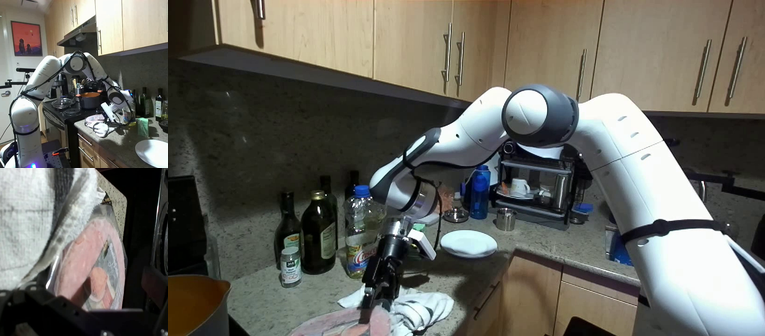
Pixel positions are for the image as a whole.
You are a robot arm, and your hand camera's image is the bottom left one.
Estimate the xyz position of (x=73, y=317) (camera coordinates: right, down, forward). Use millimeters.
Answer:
(-5, 31, 82)

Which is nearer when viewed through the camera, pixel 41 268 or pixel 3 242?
pixel 3 242

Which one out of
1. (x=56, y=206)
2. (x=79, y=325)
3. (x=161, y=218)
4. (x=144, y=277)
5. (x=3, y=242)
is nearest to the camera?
(x=79, y=325)

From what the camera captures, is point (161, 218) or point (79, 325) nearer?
point (79, 325)

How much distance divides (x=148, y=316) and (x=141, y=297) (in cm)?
22.8

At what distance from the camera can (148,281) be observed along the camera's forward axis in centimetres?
15.6

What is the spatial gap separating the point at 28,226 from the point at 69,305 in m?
0.057

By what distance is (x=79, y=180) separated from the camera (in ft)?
0.400

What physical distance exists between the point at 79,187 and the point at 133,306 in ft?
0.839

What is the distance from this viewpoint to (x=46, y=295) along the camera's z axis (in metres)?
0.105

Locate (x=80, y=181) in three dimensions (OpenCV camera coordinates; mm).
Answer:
(-2, -50, 122)

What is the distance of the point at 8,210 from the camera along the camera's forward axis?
96 mm

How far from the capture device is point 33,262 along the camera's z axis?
12.2cm

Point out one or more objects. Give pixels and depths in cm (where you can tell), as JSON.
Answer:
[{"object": "white towel", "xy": [1, 226], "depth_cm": 9.7}, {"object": "sliced-meat pack", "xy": [85, 254]}]

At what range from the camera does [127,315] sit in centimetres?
9.5

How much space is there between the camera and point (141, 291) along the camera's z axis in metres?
0.312

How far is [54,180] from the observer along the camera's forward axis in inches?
4.48
